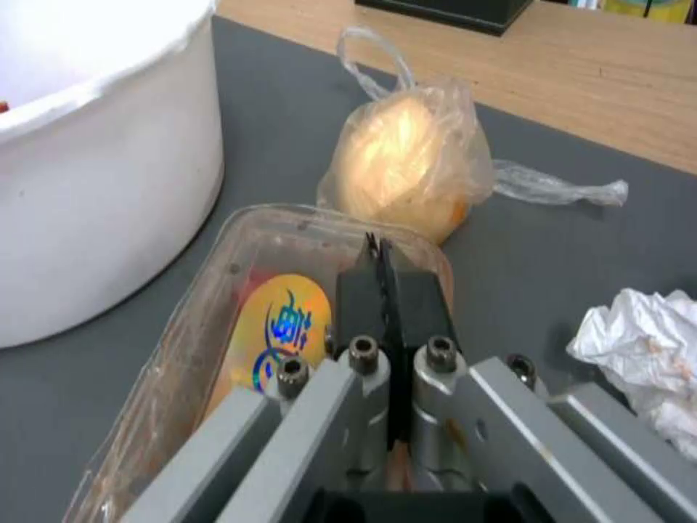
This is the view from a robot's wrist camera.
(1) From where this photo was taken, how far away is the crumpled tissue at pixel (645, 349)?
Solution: Around 128 millimetres.
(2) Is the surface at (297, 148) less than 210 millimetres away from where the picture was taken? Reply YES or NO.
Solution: NO
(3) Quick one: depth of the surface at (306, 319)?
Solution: 145 millimetres, roughly.
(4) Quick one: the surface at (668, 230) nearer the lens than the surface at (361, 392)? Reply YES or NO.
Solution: NO
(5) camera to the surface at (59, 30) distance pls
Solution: It's 265 millimetres away.
